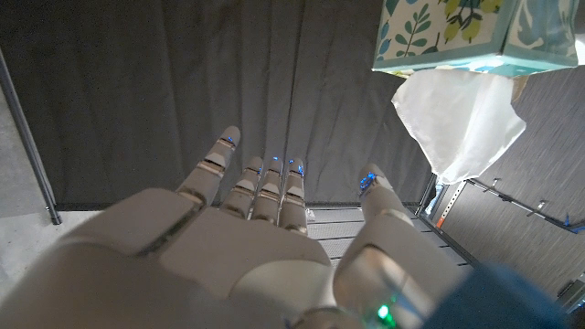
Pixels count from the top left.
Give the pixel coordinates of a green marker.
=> can't see any green marker
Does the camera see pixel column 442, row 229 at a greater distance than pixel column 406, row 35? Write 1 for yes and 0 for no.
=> 1
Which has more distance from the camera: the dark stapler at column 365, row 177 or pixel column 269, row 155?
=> not found
